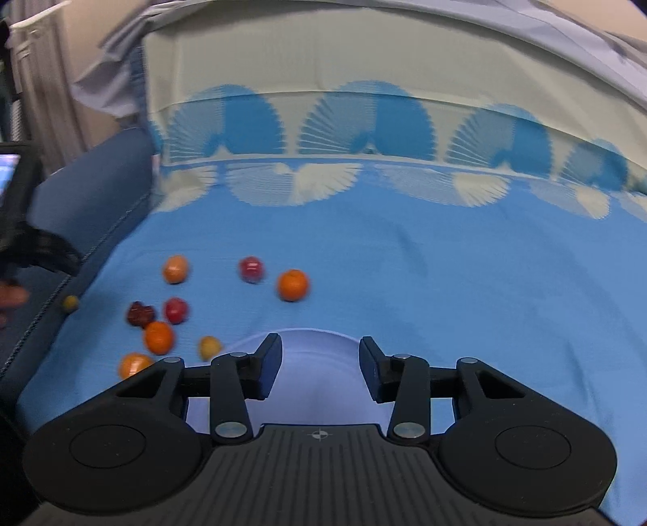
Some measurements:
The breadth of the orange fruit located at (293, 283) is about 3.7 cm.
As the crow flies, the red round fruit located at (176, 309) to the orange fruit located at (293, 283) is 14.1 cm.
